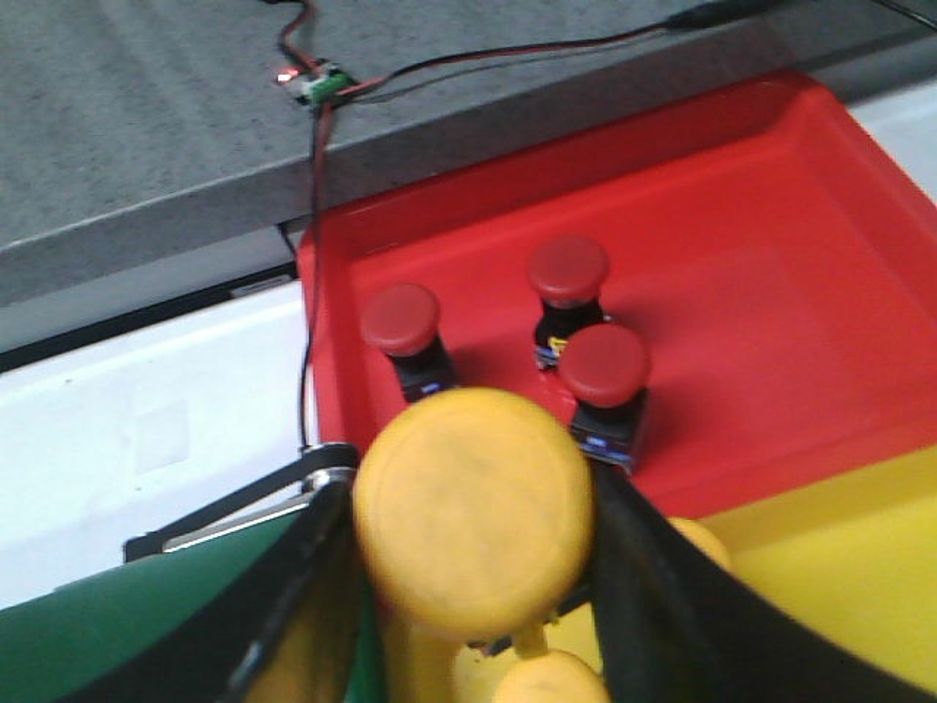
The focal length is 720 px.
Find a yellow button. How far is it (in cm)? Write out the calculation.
Position in the image: (473, 508)
Edges: (363, 553), (591, 472)
Size in the image = sqrt((591 - 363)^2 + (553 - 472)^2) = 242 px
True size: about 3.5 cm
Distance = focal length * true size / size in the image = 720 * 3.5 / 242 = 10.4 cm
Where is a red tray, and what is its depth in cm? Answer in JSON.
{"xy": [762, 235], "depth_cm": 41.2}
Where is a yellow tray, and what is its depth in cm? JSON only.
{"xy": [822, 571], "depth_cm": 30.4}
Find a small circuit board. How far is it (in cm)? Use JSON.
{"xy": [314, 85], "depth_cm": 39.6}
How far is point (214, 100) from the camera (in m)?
0.434
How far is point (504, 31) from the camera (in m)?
0.418
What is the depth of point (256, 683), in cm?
7.1
